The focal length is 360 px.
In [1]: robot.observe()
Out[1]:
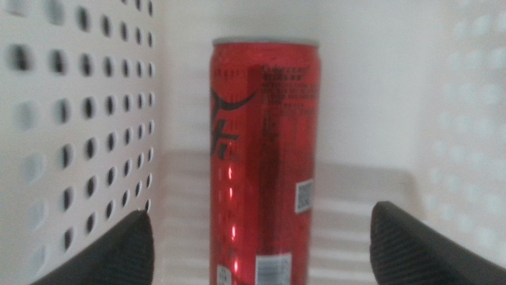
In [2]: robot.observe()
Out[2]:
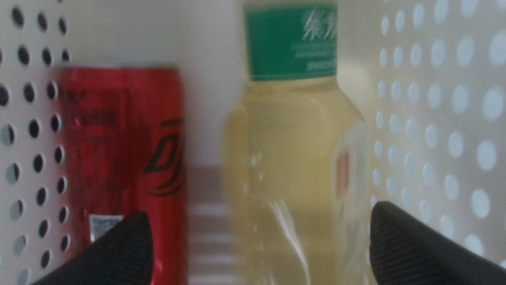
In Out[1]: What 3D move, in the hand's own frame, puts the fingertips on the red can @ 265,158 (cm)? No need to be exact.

Right by 0 cm, up by 0 cm, forward by 5 cm

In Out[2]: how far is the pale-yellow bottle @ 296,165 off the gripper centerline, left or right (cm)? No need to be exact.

Right by 2 cm

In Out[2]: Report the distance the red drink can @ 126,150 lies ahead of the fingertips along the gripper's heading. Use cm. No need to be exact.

~7 cm

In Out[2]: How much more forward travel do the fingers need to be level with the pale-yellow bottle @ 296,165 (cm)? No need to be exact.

~9 cm

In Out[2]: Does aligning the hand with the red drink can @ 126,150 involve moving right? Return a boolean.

False

